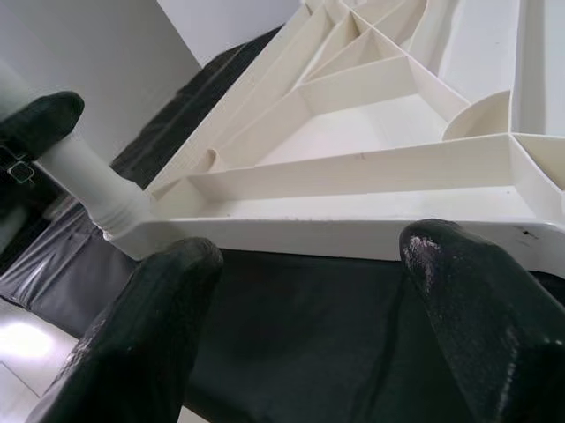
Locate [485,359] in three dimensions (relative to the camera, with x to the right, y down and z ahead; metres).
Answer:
(0.037, 0.028, 0.065)

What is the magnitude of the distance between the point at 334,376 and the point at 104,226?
24.8 centimetres

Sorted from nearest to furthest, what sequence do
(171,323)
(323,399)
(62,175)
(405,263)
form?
(171,323), (405,263), (323,399), (62,175)

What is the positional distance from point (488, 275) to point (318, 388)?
113mm

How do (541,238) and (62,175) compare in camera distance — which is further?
(62,175)

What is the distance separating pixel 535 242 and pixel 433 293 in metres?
0.060

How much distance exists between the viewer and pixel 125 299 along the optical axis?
0.217ft

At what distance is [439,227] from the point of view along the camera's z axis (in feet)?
0.287

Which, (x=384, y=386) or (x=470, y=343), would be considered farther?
(x=384, y=386)

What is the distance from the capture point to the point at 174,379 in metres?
0.069

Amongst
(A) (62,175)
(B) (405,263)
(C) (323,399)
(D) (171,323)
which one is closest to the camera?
(D) (171,323)

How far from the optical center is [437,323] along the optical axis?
8.3 cm

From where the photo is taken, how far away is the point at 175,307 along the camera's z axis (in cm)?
6.9

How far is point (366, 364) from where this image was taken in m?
0.150

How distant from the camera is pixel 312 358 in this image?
165 mm

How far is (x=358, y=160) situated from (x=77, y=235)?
470mm

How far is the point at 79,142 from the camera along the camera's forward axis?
30.3cm

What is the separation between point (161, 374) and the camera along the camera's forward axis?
6.3cm

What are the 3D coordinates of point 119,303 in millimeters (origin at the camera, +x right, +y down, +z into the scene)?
(-30, 18, 65)

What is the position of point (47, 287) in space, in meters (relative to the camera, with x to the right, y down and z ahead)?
(-0.298, 0.102, 0.448)

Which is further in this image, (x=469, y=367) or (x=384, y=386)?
(x=384, y=386)

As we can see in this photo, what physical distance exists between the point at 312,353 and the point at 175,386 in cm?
10.9
